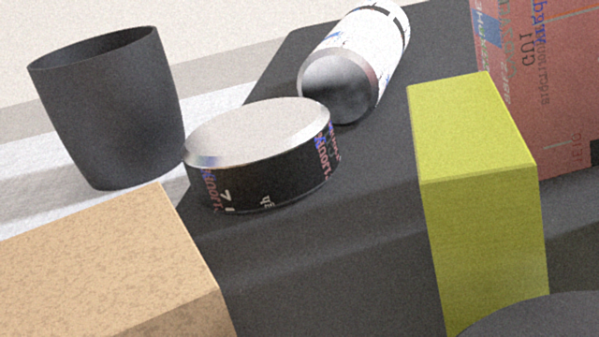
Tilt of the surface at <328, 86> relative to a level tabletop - 90°
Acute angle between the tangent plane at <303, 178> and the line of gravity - 0°
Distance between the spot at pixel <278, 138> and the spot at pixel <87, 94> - 12.8 centimeters
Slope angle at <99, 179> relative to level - 78°
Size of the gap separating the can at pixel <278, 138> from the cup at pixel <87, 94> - 3.7 centimeters
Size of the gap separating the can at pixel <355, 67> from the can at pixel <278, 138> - 2.1 centimeters
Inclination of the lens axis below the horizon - 24°
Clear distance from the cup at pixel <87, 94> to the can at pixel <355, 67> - 8.0 centimeters
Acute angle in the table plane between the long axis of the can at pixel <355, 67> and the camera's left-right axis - 72°
